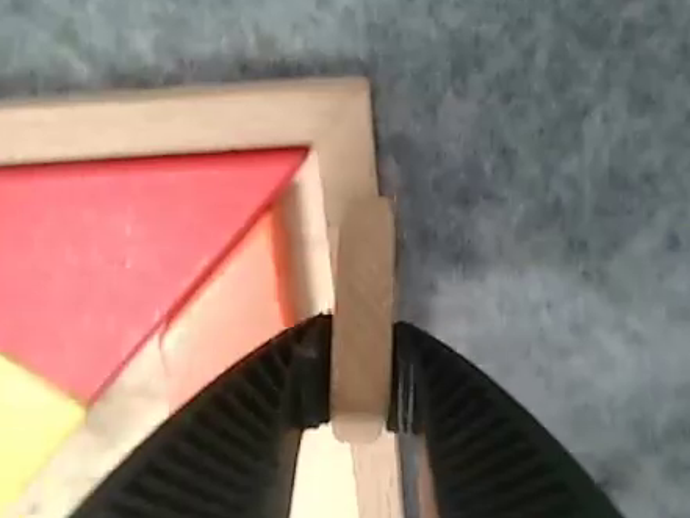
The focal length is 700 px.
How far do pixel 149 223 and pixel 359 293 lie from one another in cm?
4.0

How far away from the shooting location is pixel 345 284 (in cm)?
11.6

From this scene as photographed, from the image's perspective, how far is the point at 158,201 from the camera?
12.6 centimetres

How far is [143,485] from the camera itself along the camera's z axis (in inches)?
3.57

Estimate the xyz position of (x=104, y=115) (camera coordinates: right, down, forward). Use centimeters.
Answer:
(-4.0, -2.4, 12.2)

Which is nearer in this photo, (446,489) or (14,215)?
(446,489)

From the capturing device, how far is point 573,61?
4.65 inches

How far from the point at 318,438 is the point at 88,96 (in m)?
0.082

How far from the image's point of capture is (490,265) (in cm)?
13.6

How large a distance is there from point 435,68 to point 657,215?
0.050 meters

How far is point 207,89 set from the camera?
12.2 cm

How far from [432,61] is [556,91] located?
0.022 m

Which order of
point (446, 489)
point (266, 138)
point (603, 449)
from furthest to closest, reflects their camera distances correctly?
point (603, 449) > point (266, 138) > point (446, 489)

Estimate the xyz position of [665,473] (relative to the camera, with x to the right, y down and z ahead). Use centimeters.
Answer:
(7.0, 4.7, 15.2)

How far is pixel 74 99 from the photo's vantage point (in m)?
0.126

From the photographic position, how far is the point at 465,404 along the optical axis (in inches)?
4.21

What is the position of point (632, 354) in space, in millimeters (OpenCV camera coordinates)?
(59, 20, 141)

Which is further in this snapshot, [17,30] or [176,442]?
[17,30]

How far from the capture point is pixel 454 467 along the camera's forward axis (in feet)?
0.311

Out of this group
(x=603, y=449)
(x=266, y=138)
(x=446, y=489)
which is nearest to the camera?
(x=446, y=489)

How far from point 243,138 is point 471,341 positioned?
6.1 centimetres

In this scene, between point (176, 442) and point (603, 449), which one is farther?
point (603, 449)

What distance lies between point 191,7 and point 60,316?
0.062 m
